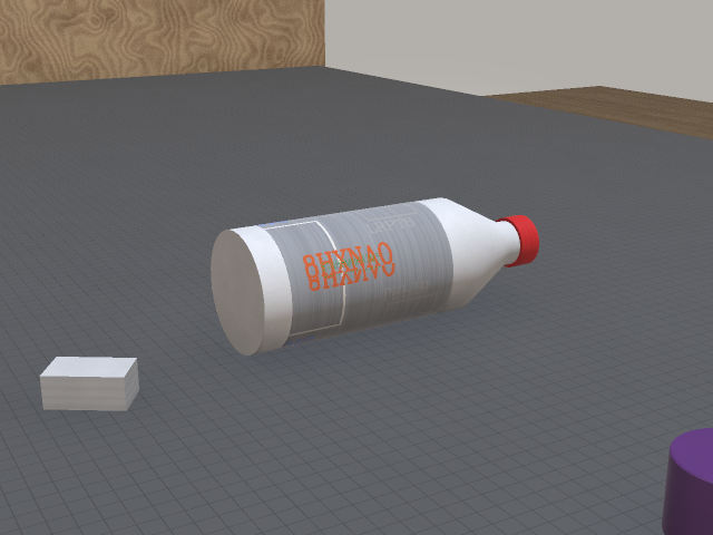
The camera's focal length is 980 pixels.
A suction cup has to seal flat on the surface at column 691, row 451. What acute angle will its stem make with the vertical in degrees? 0 degrees
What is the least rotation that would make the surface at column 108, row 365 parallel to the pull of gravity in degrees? 90 degrees
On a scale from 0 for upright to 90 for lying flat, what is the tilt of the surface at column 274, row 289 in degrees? 17 degrees
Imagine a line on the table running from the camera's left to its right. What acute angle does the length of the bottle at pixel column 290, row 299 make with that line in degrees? 31 degrees
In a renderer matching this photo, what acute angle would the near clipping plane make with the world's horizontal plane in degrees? 73 degrees
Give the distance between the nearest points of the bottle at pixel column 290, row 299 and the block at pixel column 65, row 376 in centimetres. 6.0 centimetres
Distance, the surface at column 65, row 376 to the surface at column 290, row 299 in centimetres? 11.1 centimetres
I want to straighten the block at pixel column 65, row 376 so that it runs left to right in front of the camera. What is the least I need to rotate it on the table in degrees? 3 degrees
